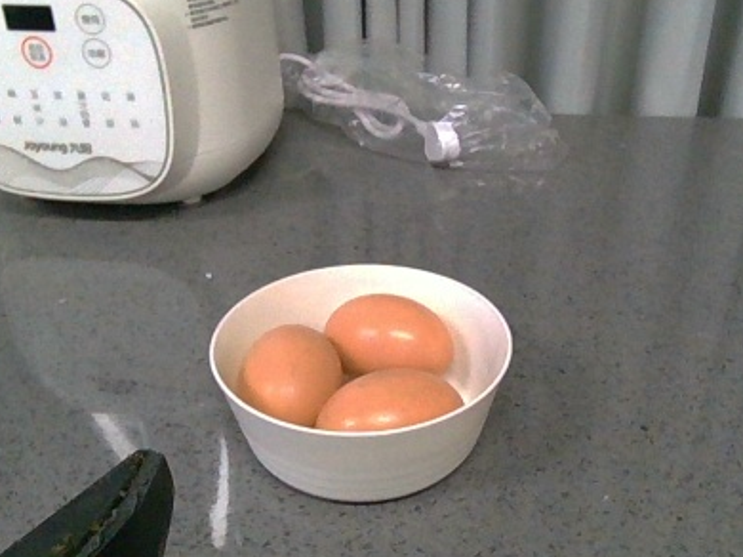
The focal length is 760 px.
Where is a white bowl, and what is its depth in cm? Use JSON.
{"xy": [399, 462], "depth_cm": 26.8}
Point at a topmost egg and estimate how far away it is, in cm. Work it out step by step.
Location: (378, 330)
Edge pixels: (326, 335), (448, 332)
Size in the image = sqrt((448 - 326)^2 + (335 - 332)^2) = 122 px
True size: about 5.2 cm
Distance = focal length * true size / size in the image = 760 * 5.2 / 122 = 32.4 cm
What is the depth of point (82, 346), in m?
0.381
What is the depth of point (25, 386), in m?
0.352
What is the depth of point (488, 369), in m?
0.311
